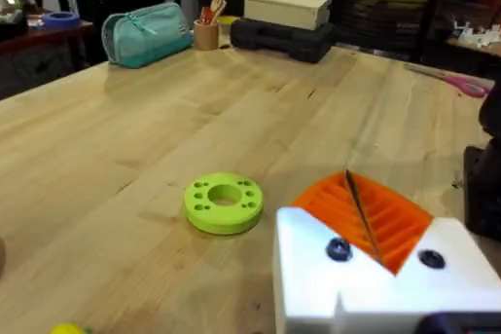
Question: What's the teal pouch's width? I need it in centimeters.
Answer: about 12.3cm

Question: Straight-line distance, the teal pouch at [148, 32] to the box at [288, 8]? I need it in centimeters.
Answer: about 33.5cm

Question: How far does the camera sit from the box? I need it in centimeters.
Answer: about 85.3cm

